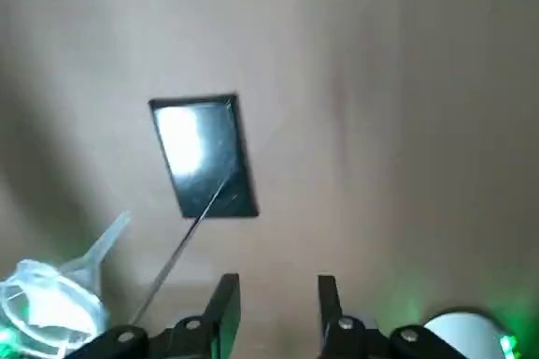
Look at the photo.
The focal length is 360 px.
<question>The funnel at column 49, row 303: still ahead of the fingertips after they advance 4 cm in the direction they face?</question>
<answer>Yes</answer>
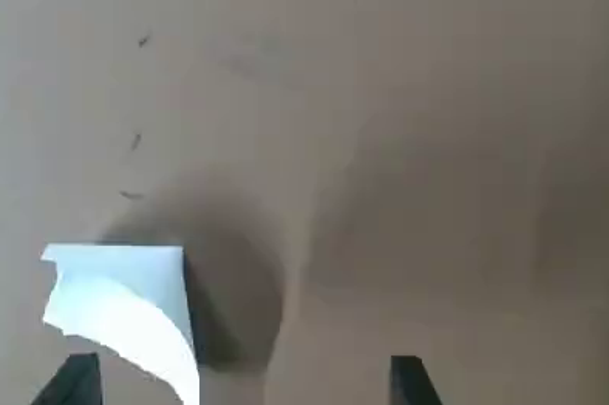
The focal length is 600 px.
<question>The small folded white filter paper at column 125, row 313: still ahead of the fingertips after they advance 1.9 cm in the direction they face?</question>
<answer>Yes</answer>
